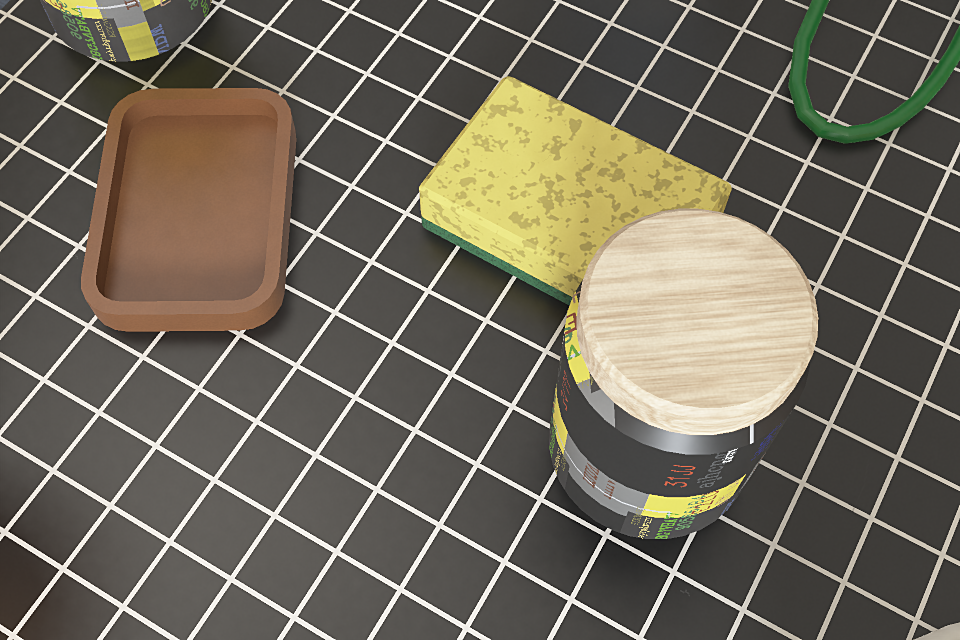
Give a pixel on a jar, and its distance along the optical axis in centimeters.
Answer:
(678, 370), 28.5 centimeters

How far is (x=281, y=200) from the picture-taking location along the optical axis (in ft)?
1.361

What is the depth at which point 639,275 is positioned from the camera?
11.72 inches

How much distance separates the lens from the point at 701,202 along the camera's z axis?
400 mm

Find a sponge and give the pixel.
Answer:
(551,187)

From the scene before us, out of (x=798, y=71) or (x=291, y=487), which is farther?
(x=798, y=71)

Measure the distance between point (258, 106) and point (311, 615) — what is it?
0.197 meters

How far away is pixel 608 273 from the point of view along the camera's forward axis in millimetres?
298

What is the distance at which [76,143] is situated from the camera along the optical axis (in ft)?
1.451

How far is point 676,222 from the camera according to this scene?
1.001 feet

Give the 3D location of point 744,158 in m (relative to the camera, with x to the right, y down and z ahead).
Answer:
(0.102, -0.062, 0.440)

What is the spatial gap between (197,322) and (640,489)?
0.169m

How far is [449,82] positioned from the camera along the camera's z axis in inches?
17.97

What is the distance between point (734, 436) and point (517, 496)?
10.1cm

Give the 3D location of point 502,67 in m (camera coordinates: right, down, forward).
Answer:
(0.009, -0.102, 0.460)

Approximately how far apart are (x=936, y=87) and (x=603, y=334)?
9.35 inches

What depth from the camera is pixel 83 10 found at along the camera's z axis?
1.405 ft

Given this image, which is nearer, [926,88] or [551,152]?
[551,152]
